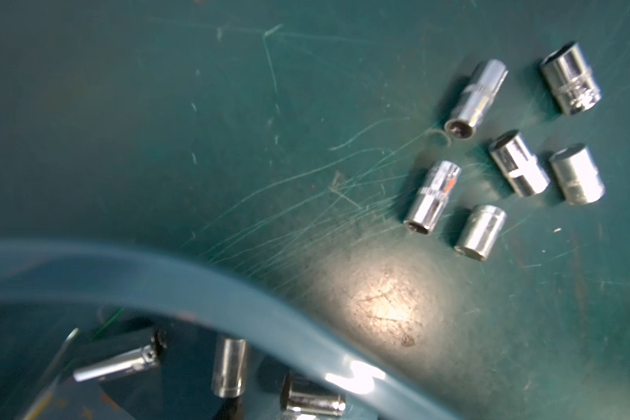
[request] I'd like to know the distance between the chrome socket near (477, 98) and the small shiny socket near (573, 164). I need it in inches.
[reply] 2.2 in
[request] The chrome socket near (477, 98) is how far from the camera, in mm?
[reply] 102 mm
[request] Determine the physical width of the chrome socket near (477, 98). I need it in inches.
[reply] 0.5 in
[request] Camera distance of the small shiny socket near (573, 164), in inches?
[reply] 4.6 in
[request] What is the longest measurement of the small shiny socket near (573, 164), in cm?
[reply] 2.5 cm
